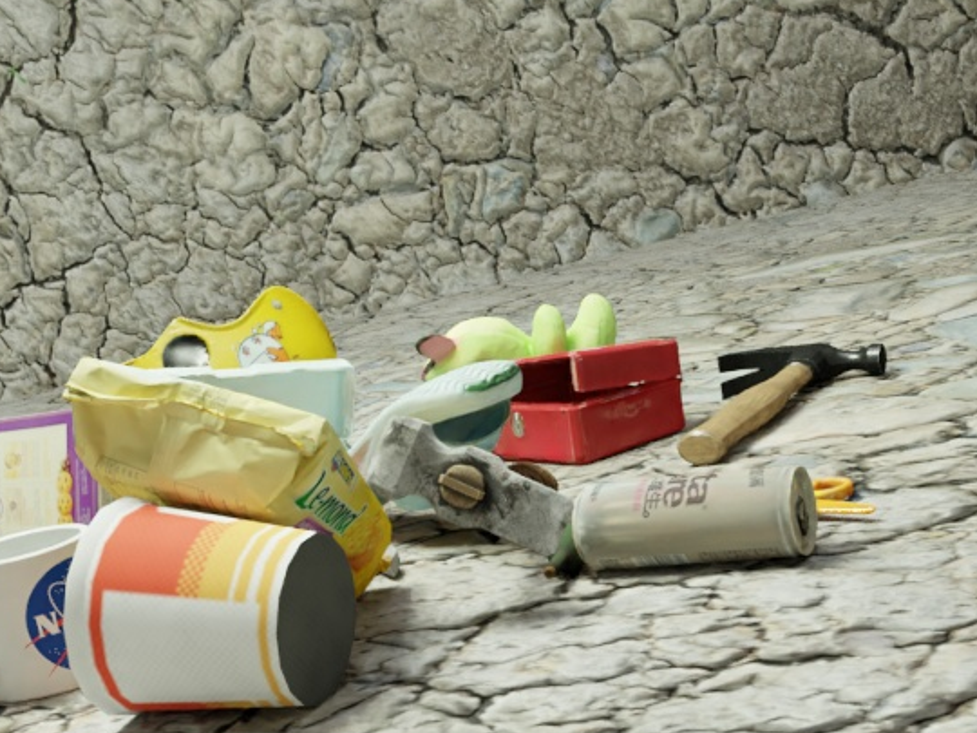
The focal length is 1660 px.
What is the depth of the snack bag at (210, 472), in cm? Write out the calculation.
Edges: (65, 396), (390, 520)
Physical span parallel to the image plane ≈ 21.5 cm
Apparent span = sqrt((390 - 65)^2 + (520 - 396)^2) = 348 px
Depth = focal length * physical span / apparent span = 1660 * 21.5 / 348 = 102.6 cm
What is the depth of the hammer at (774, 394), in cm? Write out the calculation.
Edges: (679, 453), (886, 346)
Physical span parallel to the image plane ≈ 19.2 cm
Apparent span = sqrt((886 - 679)^2 + (453 - 346)^2) = 233 px
Depth = focal length * physical span / apparent span = 1660 * 19.2 / 233 = 136.8 cm
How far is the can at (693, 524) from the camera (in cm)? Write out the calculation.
Edges: (569, 525), (817, 508)
Physical span parallel to the image plane ≈ 14.8 cm
Apparent span = sqrt((817 - 569)^2 + (525 - 508)^2) = 249 px
Depth = focal length * physical span / apparent span = 1660 * 14.8 / 249 = 98.7 cm
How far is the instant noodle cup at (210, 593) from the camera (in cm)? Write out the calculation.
Edges: (64, 606), (356, 606)
Physical span parallel to the image plane ≈ 16.0 cm
Apparent span = 356 - 64 = 292 px
Depth = focal length * physical span / apparent span = 1660 * 16.0 / 292 = 91.0 cm
